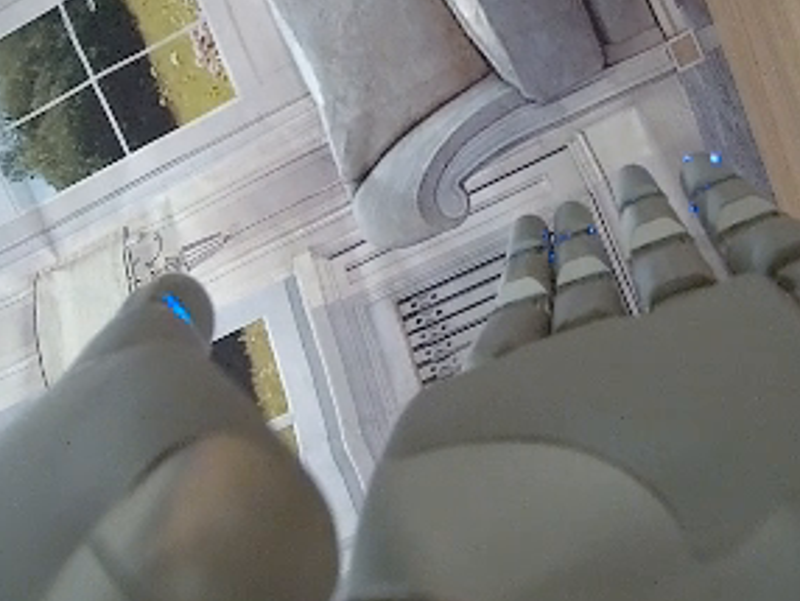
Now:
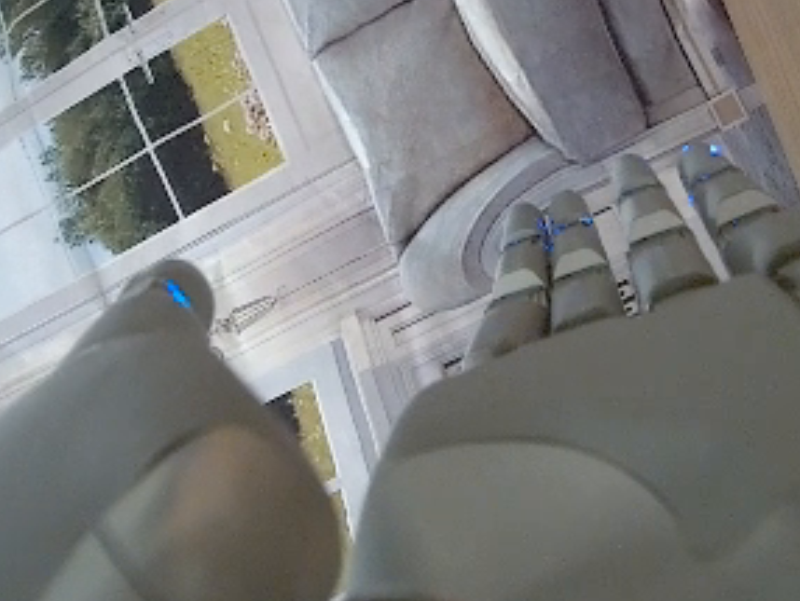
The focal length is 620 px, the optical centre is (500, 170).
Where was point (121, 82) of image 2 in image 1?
[61, 10]
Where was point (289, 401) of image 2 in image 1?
[239, 338]
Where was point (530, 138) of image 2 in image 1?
[488, 76]
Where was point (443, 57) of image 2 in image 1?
out of view
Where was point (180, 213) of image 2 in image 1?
[126, 149]
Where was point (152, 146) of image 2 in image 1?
[95, 78]
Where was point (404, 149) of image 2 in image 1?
[360, 86]
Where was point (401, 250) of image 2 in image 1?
[355, 188]
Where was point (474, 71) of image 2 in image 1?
[431, 6]
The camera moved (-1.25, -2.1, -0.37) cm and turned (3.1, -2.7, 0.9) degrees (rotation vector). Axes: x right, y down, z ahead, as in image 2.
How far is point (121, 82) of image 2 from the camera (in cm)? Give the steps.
In image 1: (61, 10)
Lens distortion: small, but non-square pixels can throw off triangulation
Estimated depth ≈ 62.4 cm
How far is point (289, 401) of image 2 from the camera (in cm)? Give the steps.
In image 1: (239, 338)
Lens distortion: small, but non-square pixels can throw off triangulation
Estimated depth ≈ 56.5 cm
